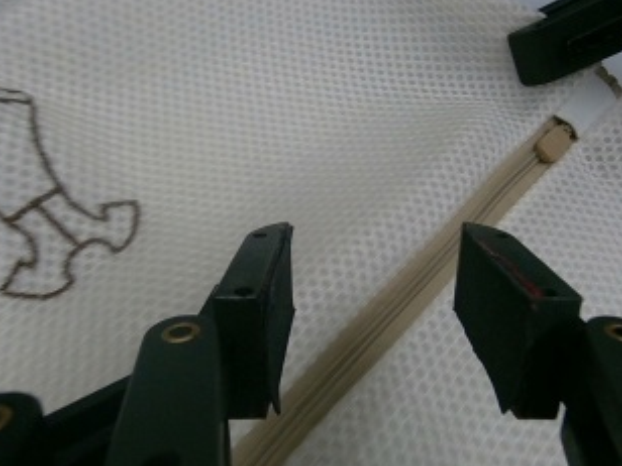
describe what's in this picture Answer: A black gripper is held over white mesh fabric with a tan zipper running diagonally across it and a brown outline design at the left.
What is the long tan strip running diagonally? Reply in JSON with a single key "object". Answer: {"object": "zipper"}
Given the tan zipper at (410, 303) and the small tan stop at (554, 144), return the one farther from the camera. Answer: The small tan stop
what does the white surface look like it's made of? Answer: woven mesh fabric
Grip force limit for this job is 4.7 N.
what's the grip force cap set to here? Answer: The grip force limit is 4.7 N.
